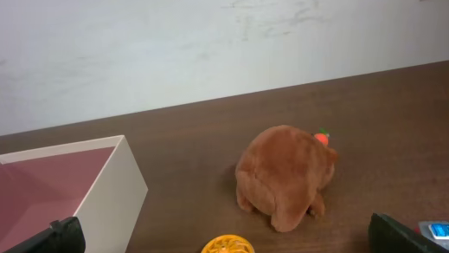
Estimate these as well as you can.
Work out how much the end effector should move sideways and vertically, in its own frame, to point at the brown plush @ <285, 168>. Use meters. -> 0.065 meters right; 0.079 meters down
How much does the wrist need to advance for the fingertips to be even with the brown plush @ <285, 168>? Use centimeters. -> 16.4 centimeters
